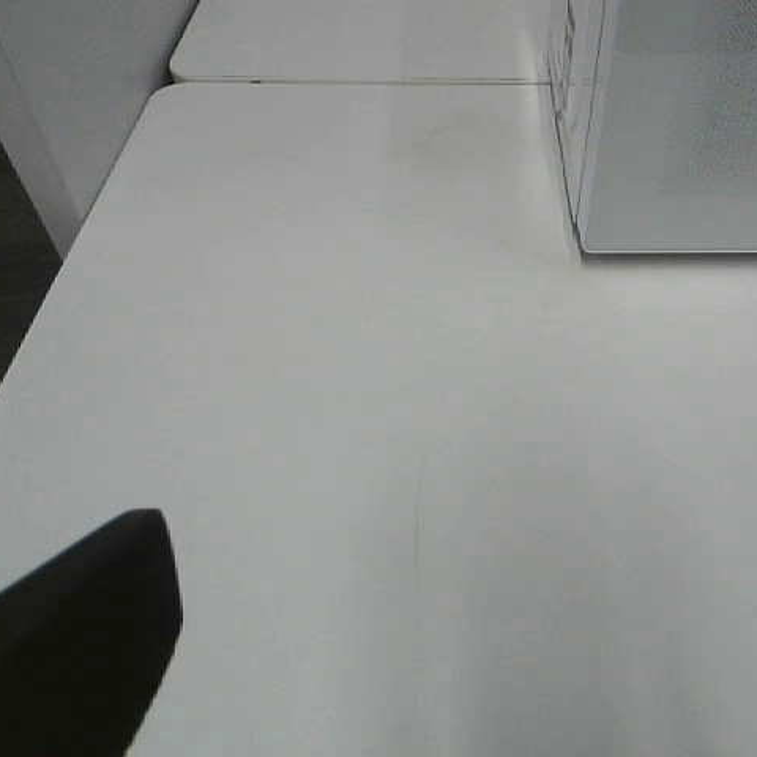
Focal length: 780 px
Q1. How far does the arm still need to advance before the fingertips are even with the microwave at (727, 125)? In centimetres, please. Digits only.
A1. 37.2

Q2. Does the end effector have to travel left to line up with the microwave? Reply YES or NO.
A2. NO

